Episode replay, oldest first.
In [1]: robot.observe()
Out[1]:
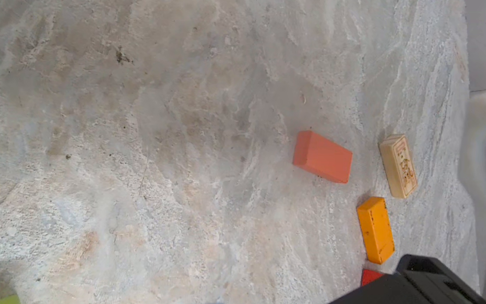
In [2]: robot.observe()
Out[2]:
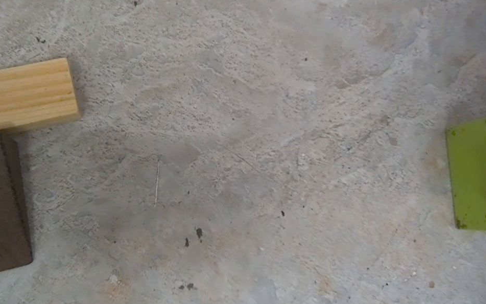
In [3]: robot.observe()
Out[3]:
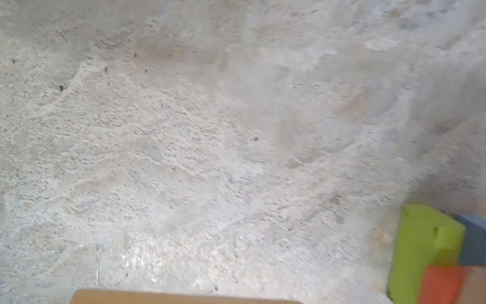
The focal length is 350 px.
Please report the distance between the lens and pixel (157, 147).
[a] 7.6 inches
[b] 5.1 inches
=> a
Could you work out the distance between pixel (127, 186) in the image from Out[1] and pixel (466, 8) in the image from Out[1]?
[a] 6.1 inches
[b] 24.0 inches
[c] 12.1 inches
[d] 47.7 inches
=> b
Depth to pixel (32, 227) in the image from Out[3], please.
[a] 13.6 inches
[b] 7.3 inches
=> b
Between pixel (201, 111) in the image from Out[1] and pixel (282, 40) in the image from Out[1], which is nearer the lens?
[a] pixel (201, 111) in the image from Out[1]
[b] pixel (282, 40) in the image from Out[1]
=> a
